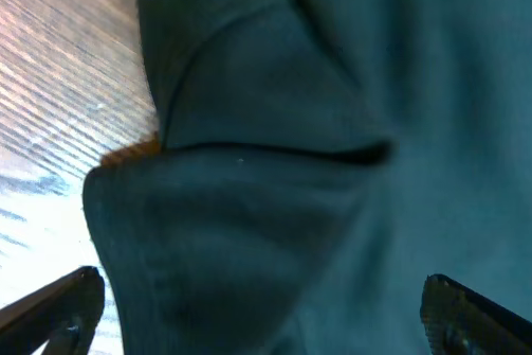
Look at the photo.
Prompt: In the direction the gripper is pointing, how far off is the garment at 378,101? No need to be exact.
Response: 7 cm.

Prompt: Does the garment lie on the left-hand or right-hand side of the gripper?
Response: Right.

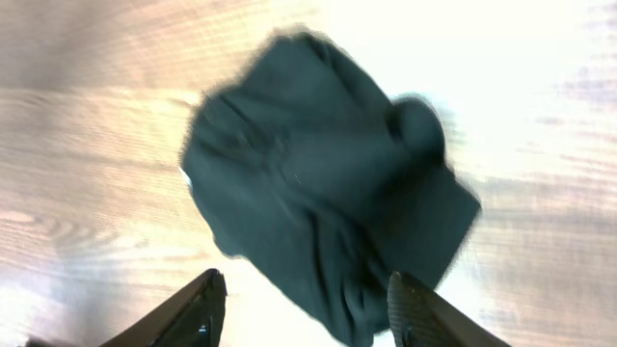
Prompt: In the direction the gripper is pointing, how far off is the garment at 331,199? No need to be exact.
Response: 15 cm.

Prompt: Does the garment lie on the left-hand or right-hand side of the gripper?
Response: Right.

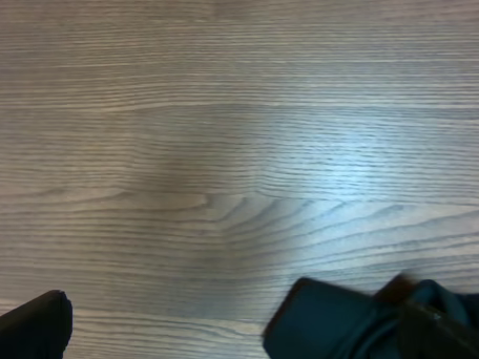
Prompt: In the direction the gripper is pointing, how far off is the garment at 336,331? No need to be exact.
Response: 15 cm.

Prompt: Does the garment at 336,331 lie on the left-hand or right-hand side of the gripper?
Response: Right.

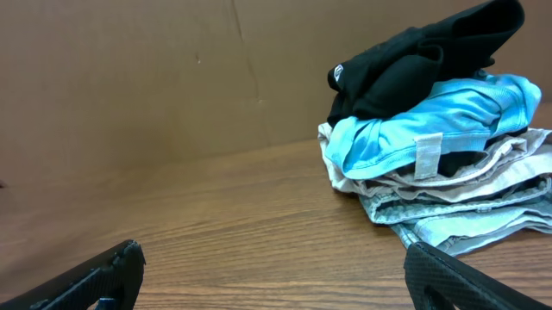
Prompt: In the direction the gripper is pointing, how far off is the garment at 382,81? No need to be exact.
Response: 24 cm.

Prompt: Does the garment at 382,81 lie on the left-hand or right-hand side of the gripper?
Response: Right.

